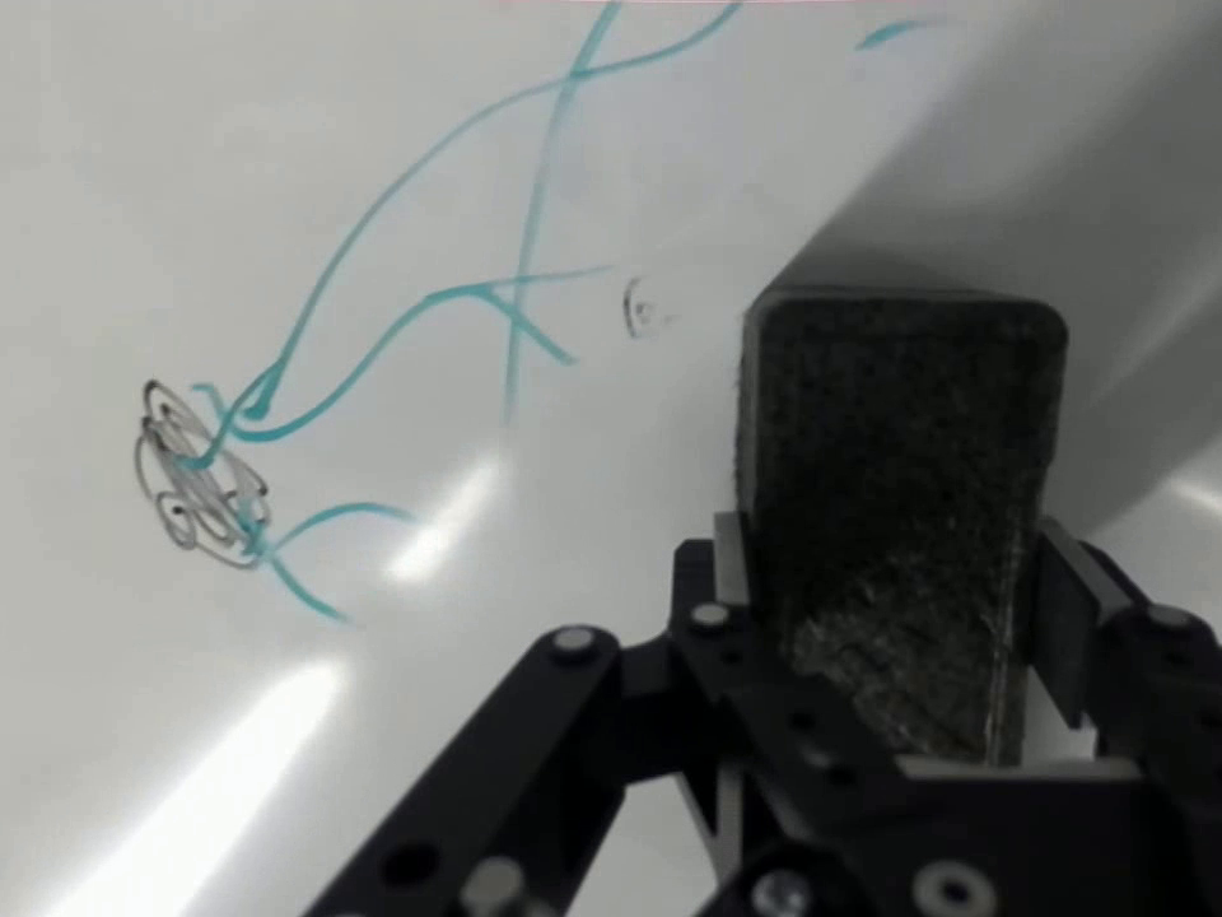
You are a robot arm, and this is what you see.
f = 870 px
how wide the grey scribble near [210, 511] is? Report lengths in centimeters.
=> About 1.8cm across.
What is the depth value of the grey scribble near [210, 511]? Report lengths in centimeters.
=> Somewhere near 16.1cm.
